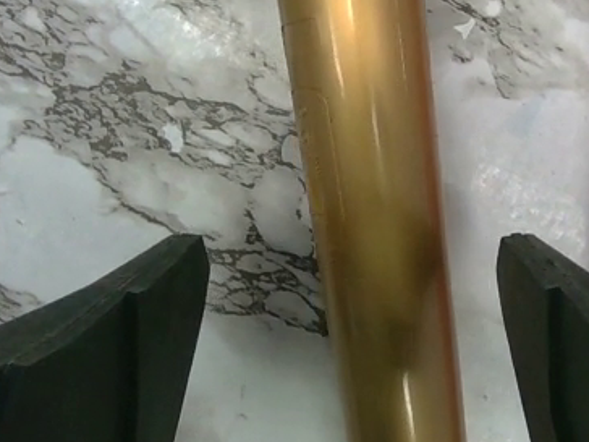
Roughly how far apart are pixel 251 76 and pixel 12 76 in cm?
6.5

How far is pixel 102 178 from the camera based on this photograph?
0.604 ft

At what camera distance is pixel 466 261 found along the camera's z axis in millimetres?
179

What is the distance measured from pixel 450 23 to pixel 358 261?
73 millimetres

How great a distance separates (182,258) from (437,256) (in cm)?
5.9

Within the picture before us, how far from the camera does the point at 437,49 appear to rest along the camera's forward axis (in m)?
0.169

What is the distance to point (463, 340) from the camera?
183 millimetres

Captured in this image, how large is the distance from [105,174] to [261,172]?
0.141ft

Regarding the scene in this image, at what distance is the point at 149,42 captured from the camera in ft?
0.578

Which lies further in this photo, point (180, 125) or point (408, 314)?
point (180, 125)

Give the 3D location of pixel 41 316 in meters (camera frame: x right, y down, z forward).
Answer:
(-0.037, 0.014, 0.101)

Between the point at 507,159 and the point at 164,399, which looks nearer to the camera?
the point at 164,399

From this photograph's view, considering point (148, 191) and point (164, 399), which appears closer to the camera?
point (164, 399)

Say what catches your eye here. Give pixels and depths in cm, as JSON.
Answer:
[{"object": "gold microphone", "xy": [371, 195], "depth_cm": 14.2}]

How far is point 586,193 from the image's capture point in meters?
0.172

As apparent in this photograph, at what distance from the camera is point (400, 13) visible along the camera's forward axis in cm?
13.7

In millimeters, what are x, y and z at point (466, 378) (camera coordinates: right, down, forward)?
(50, 46, 185)

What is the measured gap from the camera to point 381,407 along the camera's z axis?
154mm
